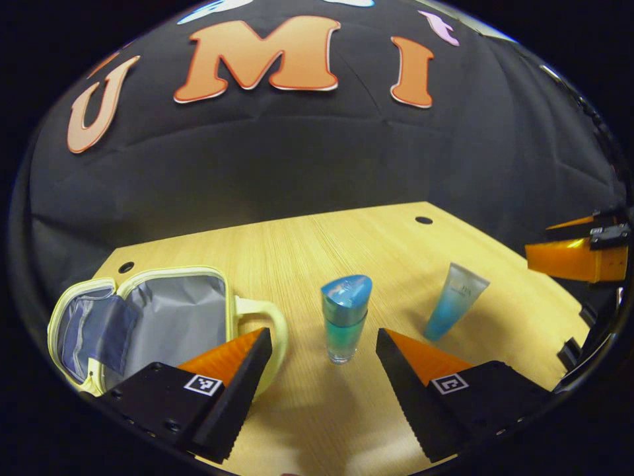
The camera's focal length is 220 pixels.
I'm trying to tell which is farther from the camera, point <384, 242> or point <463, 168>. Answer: point <463, 168>
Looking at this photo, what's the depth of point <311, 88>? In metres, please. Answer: approx. 0.383 m
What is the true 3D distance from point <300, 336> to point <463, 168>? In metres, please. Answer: approx. 0.852 m
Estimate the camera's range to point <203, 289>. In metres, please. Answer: approx. 0.321 m
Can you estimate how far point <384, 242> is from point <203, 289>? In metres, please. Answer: approx. 0.407 m
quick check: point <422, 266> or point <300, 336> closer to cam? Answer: point <300, 336>
